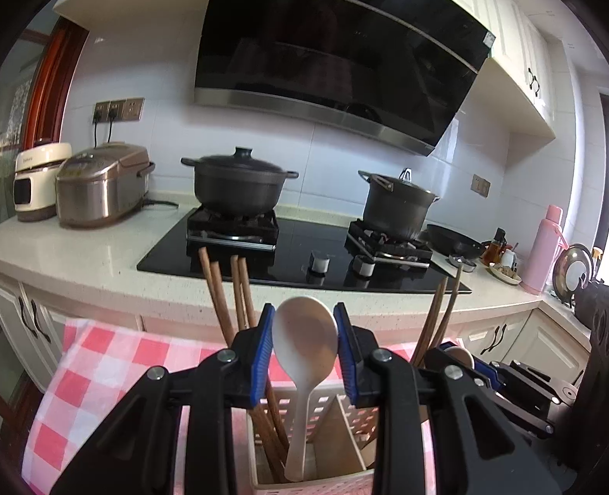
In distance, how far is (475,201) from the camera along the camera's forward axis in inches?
42.29

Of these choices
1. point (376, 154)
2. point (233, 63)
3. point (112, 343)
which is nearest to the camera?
point (112, 343)

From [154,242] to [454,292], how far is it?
55.1 centimetres

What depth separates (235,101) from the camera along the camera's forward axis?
0.648 metres

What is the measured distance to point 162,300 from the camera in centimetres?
30.1

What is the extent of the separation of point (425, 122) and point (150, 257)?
3.087ft

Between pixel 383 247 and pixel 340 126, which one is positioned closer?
pixel 383 247

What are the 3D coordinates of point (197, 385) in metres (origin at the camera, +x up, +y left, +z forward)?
(-0.043, 0.034, 0.061)

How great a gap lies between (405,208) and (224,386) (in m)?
0.631

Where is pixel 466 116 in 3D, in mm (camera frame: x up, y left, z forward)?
(680, -834, 882)

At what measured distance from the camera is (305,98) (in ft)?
2.160

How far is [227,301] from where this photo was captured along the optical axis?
0.339 m

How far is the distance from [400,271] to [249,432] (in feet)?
1.805

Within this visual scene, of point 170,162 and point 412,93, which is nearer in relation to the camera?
point 412,93

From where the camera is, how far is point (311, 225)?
2.693 ft

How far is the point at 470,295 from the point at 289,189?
0.712 metres

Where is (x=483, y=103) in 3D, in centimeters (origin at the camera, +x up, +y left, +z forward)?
(80.6, -98.7, 85.9)

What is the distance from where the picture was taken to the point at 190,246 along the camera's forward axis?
46.9 centimetres

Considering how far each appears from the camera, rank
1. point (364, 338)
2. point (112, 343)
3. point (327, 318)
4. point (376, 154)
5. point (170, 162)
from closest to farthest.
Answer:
point (364, 338) → point (327, 318) → point (112, 343) → point (170, 162) → point (376, 154)

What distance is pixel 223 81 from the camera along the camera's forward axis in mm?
579

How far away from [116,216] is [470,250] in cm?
124.5

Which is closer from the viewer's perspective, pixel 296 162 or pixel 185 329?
pixel 185 329

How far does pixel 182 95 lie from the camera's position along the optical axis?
0.663 m
